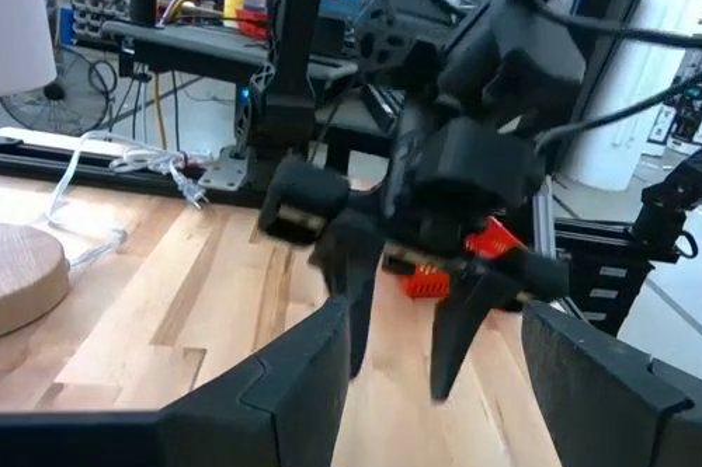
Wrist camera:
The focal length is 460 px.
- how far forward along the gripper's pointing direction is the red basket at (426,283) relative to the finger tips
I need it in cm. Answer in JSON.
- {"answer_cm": 33.3}
